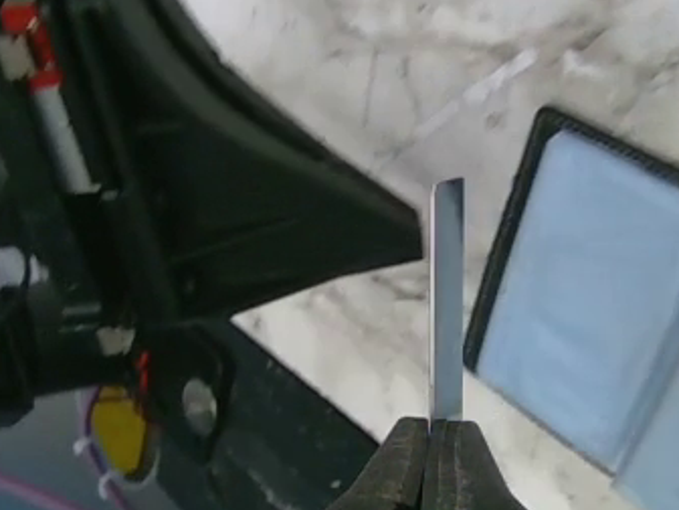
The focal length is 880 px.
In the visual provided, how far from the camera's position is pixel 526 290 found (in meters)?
0.30

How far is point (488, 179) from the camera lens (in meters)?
0.32

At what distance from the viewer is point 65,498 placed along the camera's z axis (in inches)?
24.34

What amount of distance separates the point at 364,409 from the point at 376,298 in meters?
0.05

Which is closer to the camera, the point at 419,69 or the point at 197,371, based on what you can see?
the point at 419,69

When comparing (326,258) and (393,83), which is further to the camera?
(393,83)

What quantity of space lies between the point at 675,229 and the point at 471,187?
3.47 inches

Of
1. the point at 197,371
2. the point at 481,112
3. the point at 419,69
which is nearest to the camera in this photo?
the point at 481,112

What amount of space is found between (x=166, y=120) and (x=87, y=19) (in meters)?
0.03

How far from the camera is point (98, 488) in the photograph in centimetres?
58.1

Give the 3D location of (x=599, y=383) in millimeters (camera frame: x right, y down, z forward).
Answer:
(85, 42, 278)

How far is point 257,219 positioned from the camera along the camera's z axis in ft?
0.87

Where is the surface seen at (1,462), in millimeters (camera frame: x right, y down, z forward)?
(-255, 160, 703)

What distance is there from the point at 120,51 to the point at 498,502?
0.17m

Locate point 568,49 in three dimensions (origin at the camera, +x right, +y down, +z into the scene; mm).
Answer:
(75, -67, 285)

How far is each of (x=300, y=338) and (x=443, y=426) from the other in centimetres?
27.6

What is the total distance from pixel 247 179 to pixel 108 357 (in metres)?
0.27

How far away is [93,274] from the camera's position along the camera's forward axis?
249 mm

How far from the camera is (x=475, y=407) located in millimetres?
332

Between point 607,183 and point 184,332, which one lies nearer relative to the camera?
point 607,183

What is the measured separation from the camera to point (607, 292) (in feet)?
0.89

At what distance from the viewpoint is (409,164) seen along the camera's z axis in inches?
13.61

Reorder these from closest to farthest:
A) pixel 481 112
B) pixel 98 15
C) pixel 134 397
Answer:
pixel 98 15 < pixel 481 112 < pixel 134 397
